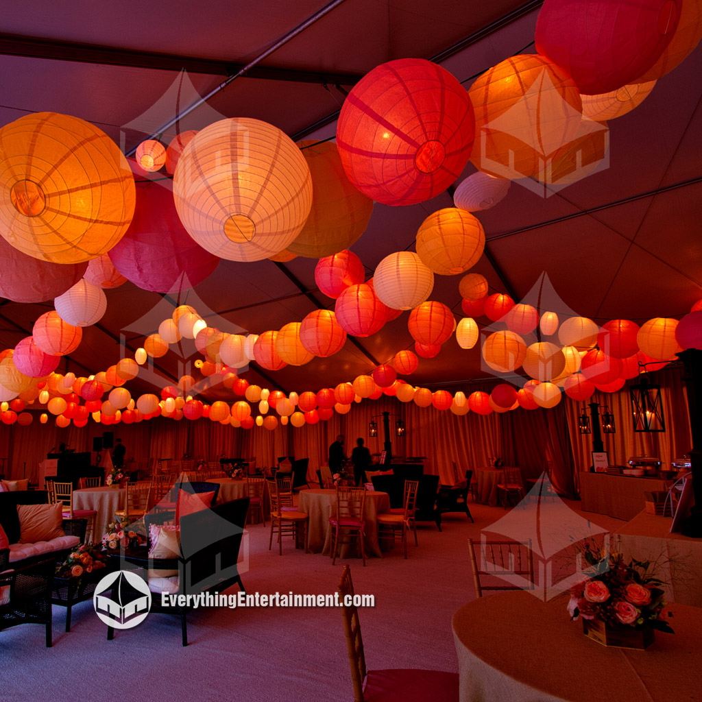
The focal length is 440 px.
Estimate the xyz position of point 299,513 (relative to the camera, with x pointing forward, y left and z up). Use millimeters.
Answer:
(6973, 811, -2574)

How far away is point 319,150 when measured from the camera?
211 centimetres

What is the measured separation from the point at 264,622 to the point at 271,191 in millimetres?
3935

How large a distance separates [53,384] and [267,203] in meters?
8.22

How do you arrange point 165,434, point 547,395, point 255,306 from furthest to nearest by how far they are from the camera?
point 165,434 > point 255,306 > point 547,395

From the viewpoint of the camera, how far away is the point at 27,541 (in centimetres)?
505

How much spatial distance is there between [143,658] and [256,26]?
4514 millimetres

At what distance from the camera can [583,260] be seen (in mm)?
6512

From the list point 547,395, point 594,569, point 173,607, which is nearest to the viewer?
point 594,569

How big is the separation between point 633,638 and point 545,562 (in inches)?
151

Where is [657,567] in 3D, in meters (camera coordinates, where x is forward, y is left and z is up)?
(2.72, -1.90, -1.34)

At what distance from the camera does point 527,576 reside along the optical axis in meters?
4.90

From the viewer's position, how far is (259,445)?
720 inches

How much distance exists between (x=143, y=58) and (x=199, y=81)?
0.44 meters

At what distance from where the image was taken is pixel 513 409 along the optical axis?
13.0 metres

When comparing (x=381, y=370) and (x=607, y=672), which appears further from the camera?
(x=381, y=370)

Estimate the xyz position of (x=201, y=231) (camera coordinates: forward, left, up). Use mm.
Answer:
(1497, 511, 408)

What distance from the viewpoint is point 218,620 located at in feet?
13.2

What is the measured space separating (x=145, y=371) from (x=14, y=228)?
13806 millimetres

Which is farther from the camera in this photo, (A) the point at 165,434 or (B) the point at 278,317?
(A) the point at 165,434

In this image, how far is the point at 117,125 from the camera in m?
3.60

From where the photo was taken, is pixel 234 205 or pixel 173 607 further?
pixel 173 607

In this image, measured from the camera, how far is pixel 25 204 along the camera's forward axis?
1.37m
